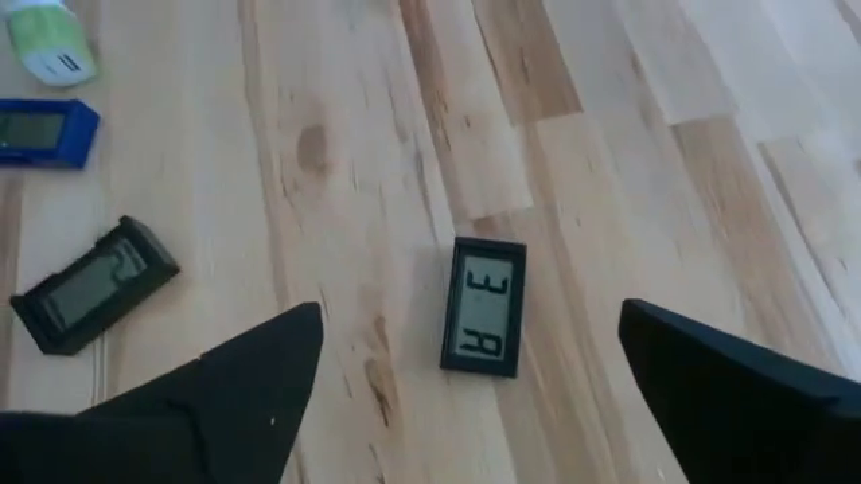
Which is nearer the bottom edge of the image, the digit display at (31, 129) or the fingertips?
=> the fingertips
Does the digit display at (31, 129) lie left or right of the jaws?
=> left
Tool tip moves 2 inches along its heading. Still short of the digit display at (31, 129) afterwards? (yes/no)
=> yes
